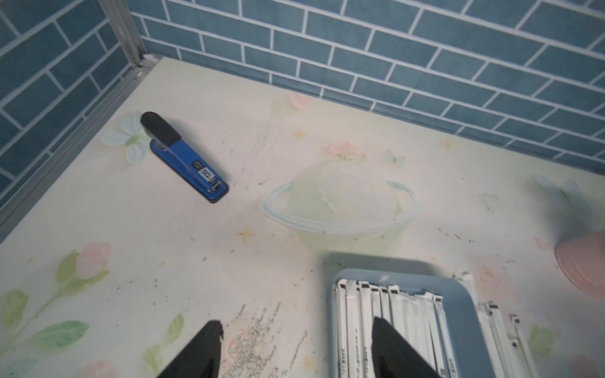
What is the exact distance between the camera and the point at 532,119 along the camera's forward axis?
1.495 feet

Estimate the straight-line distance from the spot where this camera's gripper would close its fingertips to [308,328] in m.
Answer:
0.200

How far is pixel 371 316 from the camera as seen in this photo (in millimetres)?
273

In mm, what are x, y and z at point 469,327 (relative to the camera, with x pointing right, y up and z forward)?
(216, -145, 263)

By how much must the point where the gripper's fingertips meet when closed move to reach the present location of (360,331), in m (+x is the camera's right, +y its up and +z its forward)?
(0.081, -0.101, 0.169)

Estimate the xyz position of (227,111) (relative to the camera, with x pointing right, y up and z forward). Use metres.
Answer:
(-0.134, 0.167, 0.418)

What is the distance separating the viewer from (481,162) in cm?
45.8

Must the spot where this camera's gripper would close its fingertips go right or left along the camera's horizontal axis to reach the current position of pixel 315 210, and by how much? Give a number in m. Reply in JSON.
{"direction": "right", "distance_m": 0.031}

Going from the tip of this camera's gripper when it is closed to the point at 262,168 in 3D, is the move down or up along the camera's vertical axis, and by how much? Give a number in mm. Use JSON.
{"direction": "up", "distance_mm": 103}

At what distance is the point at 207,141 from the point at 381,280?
0.352 m

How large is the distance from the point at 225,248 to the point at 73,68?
42.2 centimetres

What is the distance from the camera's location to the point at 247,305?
0.271 metres

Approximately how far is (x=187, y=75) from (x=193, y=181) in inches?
10.38

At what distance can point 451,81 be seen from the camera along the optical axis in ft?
1.409

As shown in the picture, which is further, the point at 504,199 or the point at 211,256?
the point at 504,199

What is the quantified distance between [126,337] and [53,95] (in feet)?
1.317

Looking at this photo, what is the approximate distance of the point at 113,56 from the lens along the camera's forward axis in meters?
0.446

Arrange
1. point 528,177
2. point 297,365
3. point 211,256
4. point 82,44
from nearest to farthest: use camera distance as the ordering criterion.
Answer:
1. point 297,365
2. point 211,256
3. point 82,44
4. point 528,177

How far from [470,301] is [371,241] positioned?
0.441ft

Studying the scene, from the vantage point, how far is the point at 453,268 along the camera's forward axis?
1.093 feet

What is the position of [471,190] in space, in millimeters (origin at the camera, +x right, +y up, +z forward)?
(346, 22, 417)

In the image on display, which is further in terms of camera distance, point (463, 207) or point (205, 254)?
point (463, 207)

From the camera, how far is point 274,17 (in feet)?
1.323

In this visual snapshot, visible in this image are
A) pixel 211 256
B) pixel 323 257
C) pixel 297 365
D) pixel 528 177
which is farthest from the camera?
pixel 528 177

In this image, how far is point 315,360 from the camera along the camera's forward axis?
0.834 feet

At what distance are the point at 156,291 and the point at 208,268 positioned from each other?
63 millimetres

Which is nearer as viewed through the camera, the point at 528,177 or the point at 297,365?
the point at 297,365
